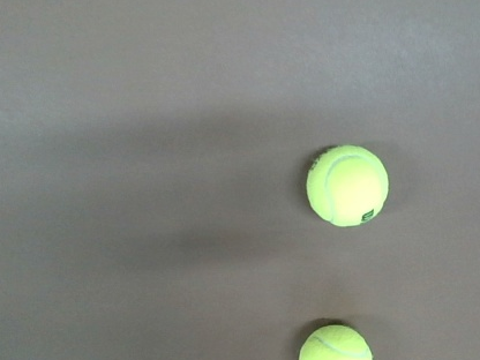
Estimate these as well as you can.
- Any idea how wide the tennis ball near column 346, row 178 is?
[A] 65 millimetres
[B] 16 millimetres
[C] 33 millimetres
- A
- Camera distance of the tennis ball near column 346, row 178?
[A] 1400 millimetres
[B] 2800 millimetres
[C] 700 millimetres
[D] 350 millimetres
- D
